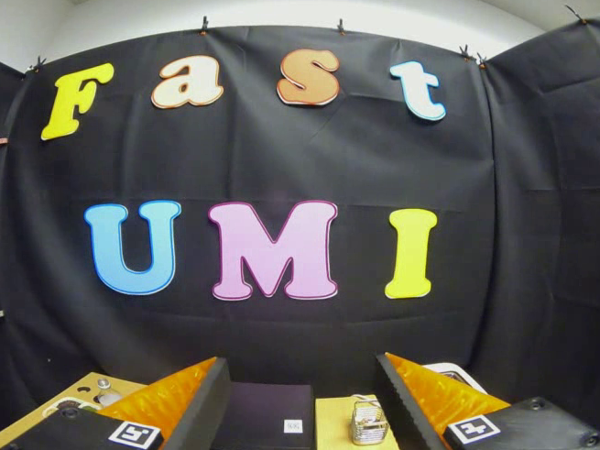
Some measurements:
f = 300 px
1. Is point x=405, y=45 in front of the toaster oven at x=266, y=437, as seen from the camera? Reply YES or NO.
NO
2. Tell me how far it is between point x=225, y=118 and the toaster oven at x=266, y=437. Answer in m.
0.877 metres
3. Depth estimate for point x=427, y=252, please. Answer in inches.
33.3 inches
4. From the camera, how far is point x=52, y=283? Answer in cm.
71.3 centimetres
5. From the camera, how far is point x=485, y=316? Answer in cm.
85.9 centimetres
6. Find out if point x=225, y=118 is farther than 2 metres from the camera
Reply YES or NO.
NO
